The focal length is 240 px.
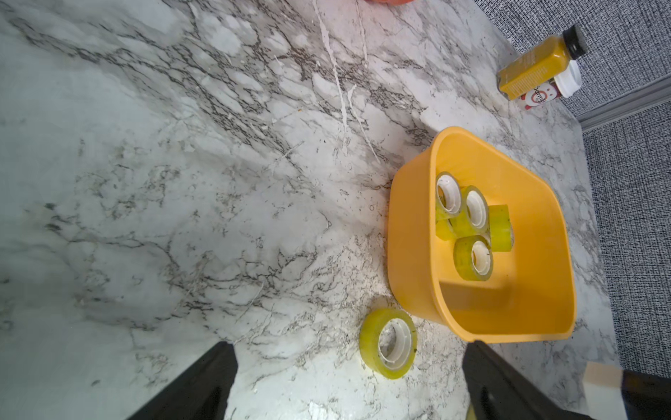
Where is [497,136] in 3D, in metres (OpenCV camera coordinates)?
(0.250, -0.106, 0.363)

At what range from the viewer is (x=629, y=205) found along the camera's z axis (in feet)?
1.704

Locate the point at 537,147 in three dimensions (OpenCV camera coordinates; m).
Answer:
(0.373, -0.107, 0.432)

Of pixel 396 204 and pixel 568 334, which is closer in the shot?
pixel 396 204

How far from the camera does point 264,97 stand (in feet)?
0.617

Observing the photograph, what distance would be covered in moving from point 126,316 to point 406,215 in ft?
0.599

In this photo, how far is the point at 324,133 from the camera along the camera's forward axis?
209mm

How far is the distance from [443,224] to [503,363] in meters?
0.172

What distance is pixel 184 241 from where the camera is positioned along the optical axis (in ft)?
0.478

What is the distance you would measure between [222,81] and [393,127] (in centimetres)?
16.1

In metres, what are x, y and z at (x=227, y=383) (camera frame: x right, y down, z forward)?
(-0.041, 0.062, 0.092)

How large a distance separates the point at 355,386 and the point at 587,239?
0.594 metres

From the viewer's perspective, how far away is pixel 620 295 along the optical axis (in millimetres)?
498

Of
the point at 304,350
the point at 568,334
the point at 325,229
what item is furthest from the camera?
the point at 568,334

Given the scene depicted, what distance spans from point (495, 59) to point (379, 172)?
357 mm

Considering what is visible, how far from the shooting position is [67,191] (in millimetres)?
127

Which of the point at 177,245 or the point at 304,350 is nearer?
the point at 177,245

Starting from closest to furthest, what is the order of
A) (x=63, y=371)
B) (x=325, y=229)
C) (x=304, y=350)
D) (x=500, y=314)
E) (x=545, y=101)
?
(x=63, y=371), (x=304, y=350), (x=325, y=229), (x=500, y=314), (x=545, y=101)

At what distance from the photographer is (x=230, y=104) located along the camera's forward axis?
0.573 ft

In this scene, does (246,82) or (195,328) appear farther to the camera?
(246,82)

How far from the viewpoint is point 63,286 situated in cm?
11.9

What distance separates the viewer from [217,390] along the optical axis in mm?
86

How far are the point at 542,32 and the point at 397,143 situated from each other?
1.560 feet
